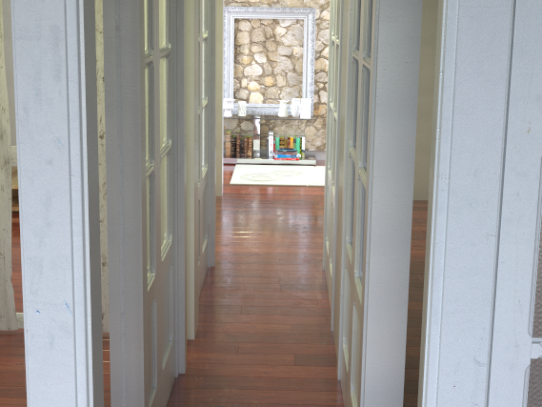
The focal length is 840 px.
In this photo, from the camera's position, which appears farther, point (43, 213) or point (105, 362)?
point (105, 362)

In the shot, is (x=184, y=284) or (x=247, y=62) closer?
(x=184, y=284)

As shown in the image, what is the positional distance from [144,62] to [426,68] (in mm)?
5433

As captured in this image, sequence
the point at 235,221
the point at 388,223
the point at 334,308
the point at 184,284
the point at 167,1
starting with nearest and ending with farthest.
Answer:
1. the point at 388,223
2. the point at 167,1
3. the point at 184,284
4. the point at 334,308
5. the point at 235,221

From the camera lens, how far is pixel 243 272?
590cm

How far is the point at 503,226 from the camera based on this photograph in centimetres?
162

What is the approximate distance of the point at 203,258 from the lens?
5576 mm

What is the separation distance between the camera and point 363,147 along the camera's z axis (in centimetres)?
336

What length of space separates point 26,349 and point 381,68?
4.97ft

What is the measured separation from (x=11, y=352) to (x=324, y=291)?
2.01 metres

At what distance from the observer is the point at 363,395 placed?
9.95ft

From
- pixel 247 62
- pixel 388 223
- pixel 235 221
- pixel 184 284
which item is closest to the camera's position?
pixel 388 223

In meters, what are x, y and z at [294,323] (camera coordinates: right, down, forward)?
(0.14, 0.70, 4.97)

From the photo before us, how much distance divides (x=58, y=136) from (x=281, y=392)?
2.76 metres

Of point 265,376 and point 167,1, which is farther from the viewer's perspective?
point 265,376

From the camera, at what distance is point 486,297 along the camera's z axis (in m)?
1.65

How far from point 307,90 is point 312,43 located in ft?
1.80

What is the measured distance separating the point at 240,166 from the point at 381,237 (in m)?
6.80

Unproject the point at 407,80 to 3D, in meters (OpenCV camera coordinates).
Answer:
(0.44, -0.40, 2.74)

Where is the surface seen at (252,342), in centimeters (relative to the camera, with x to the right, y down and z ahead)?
(-10, 76, 469)

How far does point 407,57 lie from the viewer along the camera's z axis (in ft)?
8.93

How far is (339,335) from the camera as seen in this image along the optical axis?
165 inches

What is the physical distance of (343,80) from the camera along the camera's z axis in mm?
4329
